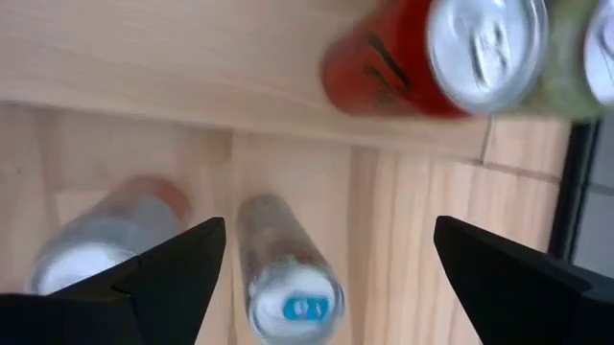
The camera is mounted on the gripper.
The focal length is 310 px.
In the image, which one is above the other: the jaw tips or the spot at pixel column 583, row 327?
The jaw tips
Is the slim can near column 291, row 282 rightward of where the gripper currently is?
No
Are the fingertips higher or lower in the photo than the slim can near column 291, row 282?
Higher
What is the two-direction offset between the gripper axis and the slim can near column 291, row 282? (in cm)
Left 1.8cm, then down 4.9cm
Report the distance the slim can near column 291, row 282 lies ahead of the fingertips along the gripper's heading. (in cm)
About 3.0cm
